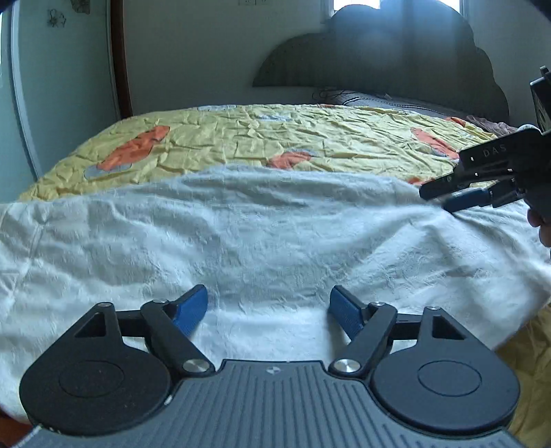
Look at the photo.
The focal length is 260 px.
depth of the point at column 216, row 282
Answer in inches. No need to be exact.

6 inches

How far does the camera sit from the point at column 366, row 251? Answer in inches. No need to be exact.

7 inches

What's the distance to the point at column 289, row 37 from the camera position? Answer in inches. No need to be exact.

43 inches

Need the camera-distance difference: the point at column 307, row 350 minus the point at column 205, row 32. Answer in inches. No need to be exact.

-36 inches

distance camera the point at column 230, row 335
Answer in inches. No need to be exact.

5 inches

